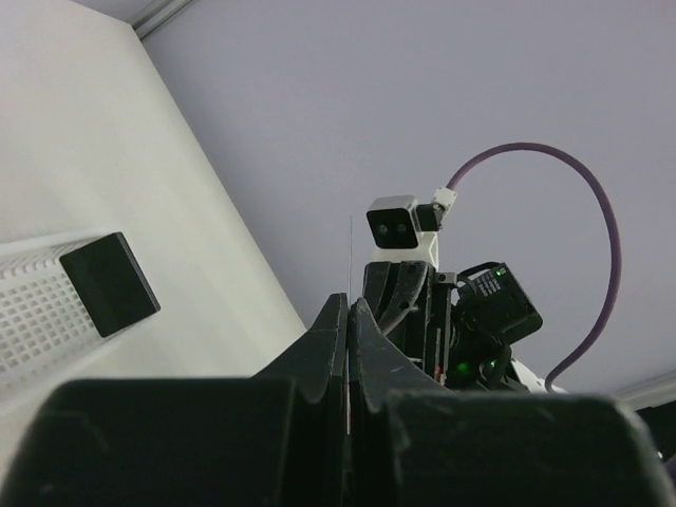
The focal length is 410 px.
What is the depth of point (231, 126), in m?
0.76
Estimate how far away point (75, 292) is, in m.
0.38
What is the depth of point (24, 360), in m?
0.31
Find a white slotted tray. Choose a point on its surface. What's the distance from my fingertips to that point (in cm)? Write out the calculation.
Where the fingertips would meet: at (346, 307), depth ≈ 14.9 cm
White slotted tray: at (48, 332), depth ≈ 33.8 cm
Forward = object depth − fingertip depth = 33.8 − 14.9 = 18.9 cm
Right of the fingertips ≈ -24.6 cm
Down from the fingertips ≈ 4.6 cm
Distance = √(forward² + right² + down²) = √(18.9² + (-24.6)² + 4.6²) = 31.4 cm
